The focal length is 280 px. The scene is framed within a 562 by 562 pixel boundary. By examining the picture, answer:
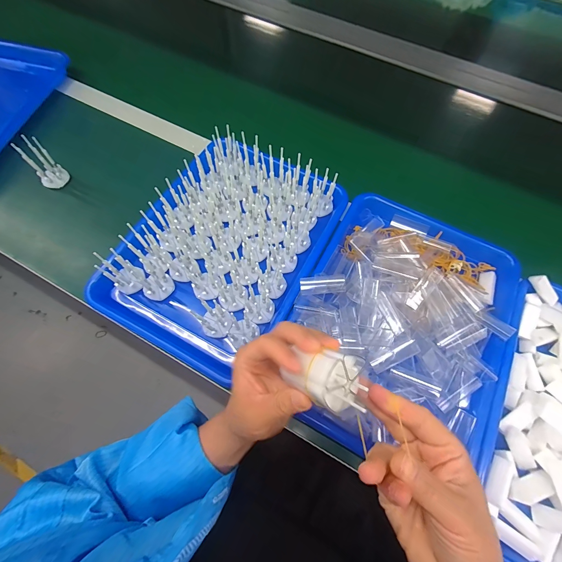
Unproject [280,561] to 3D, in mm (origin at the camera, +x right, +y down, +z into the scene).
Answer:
(-1, 308, 311)

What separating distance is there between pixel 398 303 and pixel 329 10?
168.4cm

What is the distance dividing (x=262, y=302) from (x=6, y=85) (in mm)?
861

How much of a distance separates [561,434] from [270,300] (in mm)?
356

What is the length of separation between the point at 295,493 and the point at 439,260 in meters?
0.36

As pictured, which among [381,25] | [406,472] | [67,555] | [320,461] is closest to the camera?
[406,472]

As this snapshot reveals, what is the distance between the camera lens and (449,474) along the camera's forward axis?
0.634ft

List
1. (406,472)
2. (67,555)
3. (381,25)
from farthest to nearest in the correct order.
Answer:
(381,25) → (67,555) → (406,472)

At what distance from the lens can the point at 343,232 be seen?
41.8cm

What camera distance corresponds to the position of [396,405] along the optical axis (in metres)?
0.19

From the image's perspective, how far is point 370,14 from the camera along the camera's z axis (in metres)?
1.35

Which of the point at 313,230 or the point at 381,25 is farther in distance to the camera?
the point at 381,25

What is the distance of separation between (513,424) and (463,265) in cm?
20.4

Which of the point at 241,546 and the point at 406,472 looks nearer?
the point at 406,472

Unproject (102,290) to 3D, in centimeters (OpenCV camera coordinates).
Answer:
(-23.9, 1.3, 38.0)

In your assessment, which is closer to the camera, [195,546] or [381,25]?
[195,546]

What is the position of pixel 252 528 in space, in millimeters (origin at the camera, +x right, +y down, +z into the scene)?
(-34, 288, 330)

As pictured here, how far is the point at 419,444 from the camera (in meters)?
0.21

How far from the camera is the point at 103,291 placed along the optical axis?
38.0 centimetres

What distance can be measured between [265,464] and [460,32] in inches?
71.68

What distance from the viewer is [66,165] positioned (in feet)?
1.51

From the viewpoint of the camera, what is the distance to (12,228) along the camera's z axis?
43.2 cm

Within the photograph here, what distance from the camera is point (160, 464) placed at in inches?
10.72
